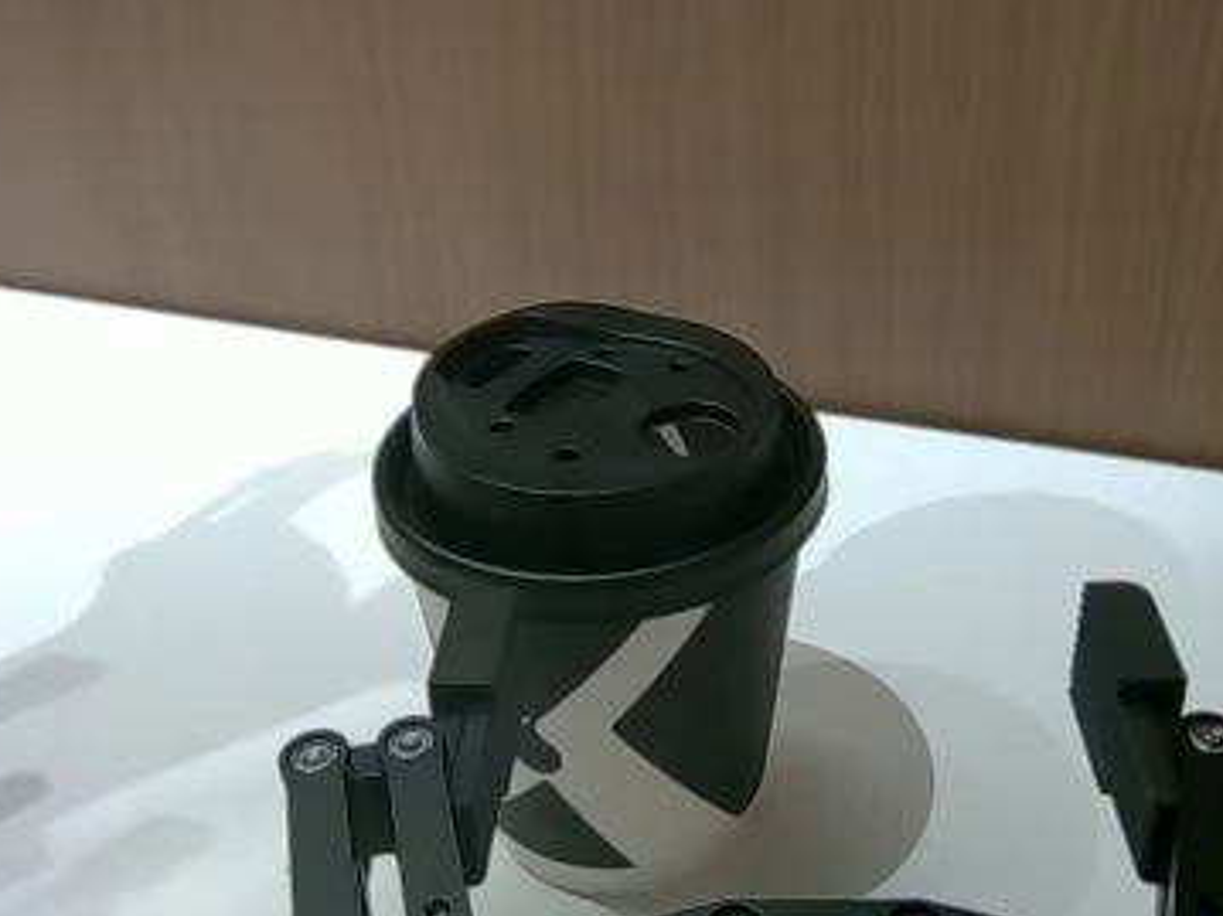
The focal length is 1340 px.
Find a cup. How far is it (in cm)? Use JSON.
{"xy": [597, 468], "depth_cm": 24.3}
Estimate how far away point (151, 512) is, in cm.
41.7
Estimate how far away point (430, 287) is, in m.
0.50
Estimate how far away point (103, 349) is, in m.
0.52
